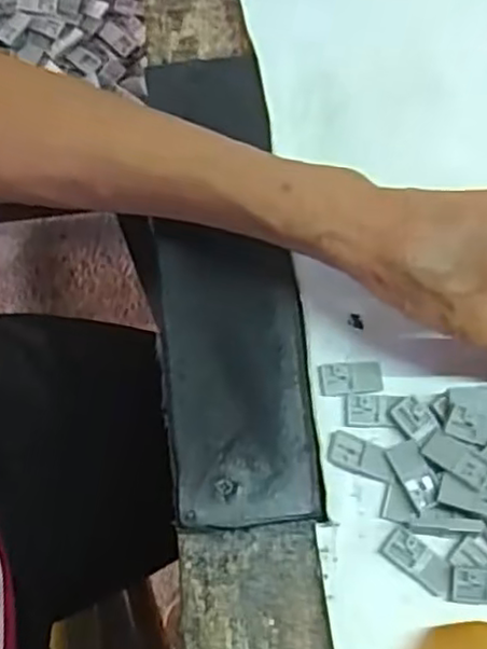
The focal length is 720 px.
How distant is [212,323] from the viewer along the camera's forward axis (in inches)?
12.21

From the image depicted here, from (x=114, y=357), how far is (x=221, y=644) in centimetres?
20.9

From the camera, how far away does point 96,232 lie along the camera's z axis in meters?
1.065

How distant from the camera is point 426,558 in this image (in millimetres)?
279

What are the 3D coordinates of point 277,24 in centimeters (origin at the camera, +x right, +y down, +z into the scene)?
(1.7, -14.6, 36.4)

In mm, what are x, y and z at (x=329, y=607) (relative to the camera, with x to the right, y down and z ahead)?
(34, 113, 276)

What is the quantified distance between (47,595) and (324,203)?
1.058 ft

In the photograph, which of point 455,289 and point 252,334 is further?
point 252,334

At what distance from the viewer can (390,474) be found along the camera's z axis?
0.961 ft

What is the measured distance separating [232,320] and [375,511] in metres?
0.100

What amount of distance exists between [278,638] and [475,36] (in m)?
0.299

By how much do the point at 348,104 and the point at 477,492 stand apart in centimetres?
20.4

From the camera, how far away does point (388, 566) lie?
0.919ft

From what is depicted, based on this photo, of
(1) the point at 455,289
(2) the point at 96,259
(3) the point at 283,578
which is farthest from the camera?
(2) the point at 96,259

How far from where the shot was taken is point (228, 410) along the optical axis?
0.970 feet

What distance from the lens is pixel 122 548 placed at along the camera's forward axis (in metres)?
0.440

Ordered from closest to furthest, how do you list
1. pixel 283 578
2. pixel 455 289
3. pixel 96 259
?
pixel 455 289 < pixel 283 578 < pixel 96 259

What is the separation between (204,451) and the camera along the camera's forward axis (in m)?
0.289

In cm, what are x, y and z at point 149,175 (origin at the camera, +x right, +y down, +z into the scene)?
(-3.5, -5.4, 27.0)

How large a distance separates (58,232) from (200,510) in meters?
0.878

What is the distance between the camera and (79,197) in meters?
0.289
